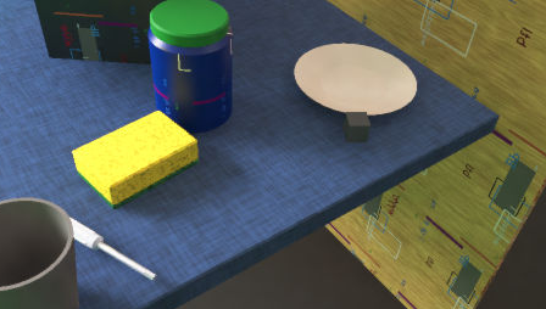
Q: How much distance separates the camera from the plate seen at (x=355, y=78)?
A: ~0.719 m
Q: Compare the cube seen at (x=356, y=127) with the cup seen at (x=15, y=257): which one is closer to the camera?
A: The cup
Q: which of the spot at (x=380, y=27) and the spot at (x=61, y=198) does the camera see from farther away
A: The spot at (x=380, y=27)
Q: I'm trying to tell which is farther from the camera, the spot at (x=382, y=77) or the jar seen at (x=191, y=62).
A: The spot at (x=382, y=77)
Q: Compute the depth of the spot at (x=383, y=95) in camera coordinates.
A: ~0.695 m
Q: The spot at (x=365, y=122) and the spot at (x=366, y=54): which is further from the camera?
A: The spot at (x=366, y=54)
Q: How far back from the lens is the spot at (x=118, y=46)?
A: ~0.704 m
